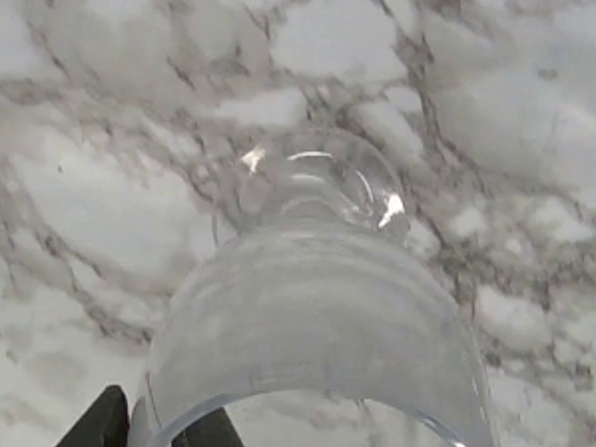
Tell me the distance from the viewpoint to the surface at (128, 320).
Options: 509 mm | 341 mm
341 mm

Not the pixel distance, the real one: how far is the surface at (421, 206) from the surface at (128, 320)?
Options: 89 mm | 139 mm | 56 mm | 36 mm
139 mm

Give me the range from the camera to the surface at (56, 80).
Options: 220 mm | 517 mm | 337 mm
337 mm

